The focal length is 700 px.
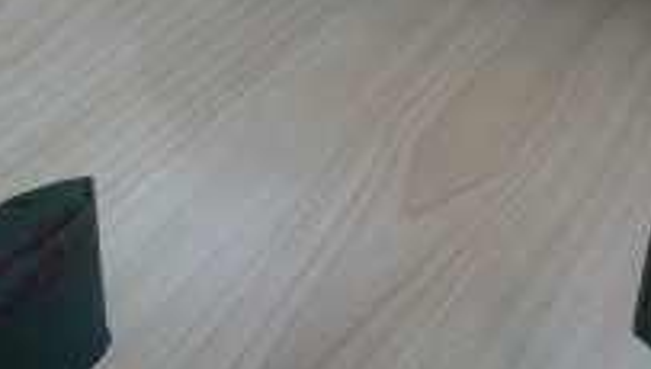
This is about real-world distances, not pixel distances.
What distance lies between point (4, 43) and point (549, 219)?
149 mm

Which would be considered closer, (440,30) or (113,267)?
(113,267)

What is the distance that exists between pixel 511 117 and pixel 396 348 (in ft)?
0.260

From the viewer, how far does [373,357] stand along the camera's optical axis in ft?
0.450

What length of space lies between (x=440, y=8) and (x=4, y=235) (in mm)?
170

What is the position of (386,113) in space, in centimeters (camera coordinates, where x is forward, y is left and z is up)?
(18.5, -1.6, 1.9)

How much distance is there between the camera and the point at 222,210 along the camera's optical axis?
0.516 ft

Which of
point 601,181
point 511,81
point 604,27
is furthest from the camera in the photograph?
point 604,27

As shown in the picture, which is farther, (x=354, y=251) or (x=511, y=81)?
(x=511, y=81)

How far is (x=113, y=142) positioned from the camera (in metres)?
0.168

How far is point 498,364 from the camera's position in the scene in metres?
0.139

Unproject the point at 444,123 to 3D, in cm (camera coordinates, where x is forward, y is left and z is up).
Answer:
(18.5, -3.1, 1.6)

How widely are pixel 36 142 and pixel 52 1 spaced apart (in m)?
0.057

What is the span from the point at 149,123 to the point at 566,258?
10.5 centimetres

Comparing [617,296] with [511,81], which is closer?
[617,296]

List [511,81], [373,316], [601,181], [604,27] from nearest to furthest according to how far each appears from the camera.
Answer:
[373,316]
[601,181]
[511,81]
[604,27]

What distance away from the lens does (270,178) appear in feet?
0.542

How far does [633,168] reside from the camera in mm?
181

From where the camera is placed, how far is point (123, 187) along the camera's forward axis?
0.159m

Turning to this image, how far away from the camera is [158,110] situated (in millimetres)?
176

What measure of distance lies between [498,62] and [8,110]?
0.134 m

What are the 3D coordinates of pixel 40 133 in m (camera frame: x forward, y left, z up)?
(0.167, 0.069, 0.012)

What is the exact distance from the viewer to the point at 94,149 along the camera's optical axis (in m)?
0.165
